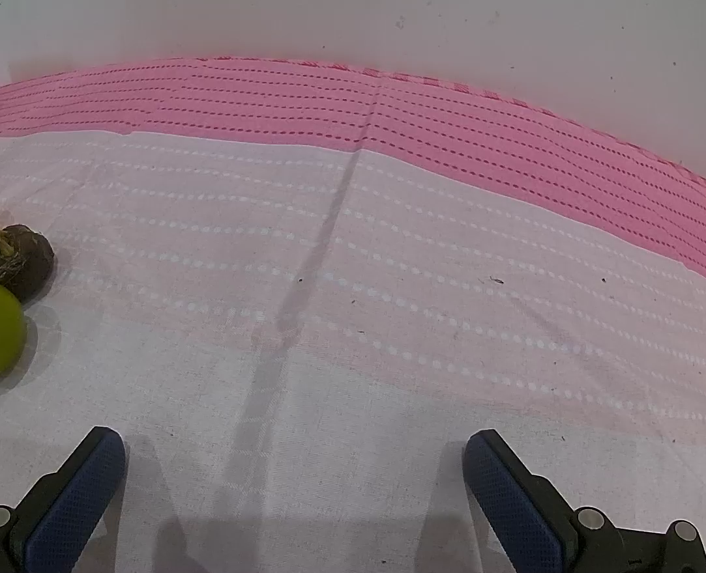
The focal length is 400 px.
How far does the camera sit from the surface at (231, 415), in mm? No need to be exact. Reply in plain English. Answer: About 112 millimeters from the camera.
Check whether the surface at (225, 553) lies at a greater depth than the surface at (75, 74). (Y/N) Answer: N
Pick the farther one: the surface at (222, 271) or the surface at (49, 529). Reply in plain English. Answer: The surface at (222, 271) is further away.
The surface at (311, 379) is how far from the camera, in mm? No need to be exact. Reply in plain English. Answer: I'd estimate 123 millimeters.
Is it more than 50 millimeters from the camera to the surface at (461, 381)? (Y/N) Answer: Y
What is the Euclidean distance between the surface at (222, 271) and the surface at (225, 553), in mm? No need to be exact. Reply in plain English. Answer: About 100 millimeters apart.
